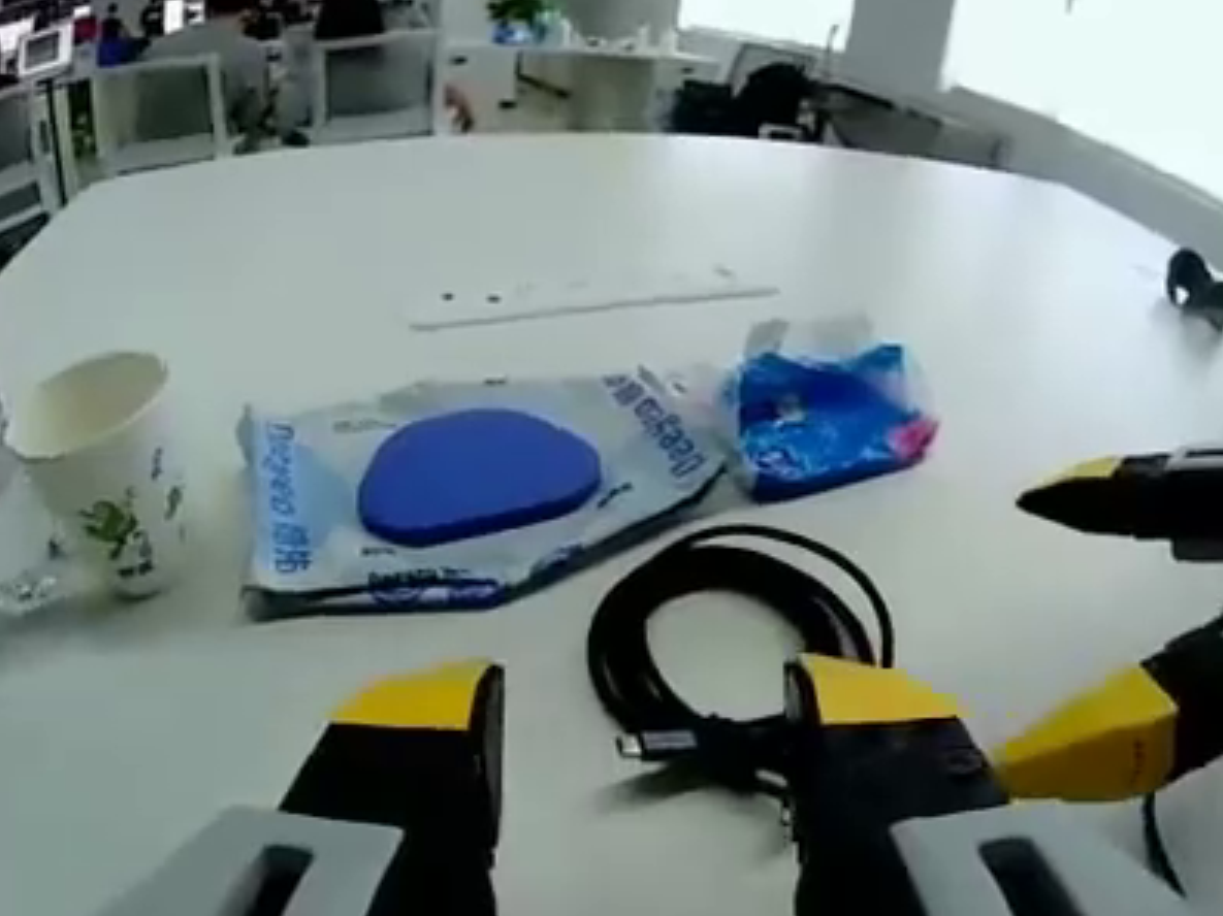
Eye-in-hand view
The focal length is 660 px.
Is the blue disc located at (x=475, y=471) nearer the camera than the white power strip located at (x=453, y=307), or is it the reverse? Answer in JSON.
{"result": "blue disc"}
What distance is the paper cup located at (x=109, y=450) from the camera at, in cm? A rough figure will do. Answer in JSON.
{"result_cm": 18}
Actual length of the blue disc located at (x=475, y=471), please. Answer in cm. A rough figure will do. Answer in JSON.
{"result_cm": 11}
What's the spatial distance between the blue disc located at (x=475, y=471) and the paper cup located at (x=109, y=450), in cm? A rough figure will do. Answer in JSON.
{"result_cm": 16}
